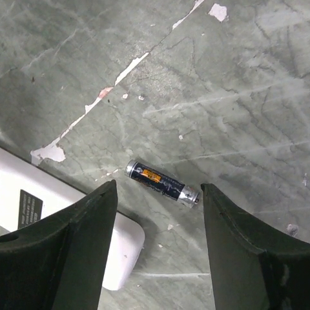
the battery seen at <162, 183> depth value = 5.9 in
